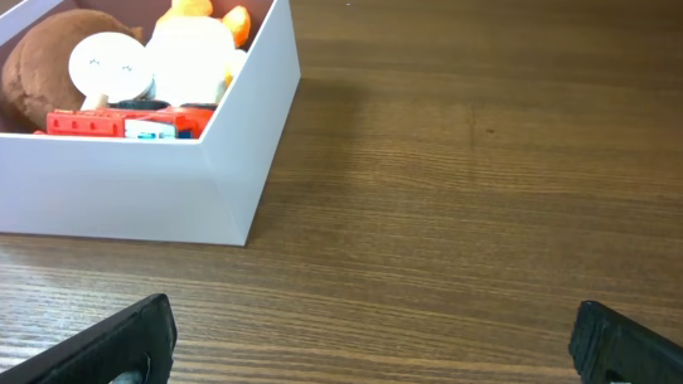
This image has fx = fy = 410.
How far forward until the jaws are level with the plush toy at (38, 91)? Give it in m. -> about 0.189 m
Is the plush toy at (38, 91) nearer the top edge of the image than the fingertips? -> yes
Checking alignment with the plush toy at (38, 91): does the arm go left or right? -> left
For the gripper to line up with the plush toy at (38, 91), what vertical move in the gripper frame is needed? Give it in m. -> up by 0.005 m
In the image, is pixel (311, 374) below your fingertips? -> yes
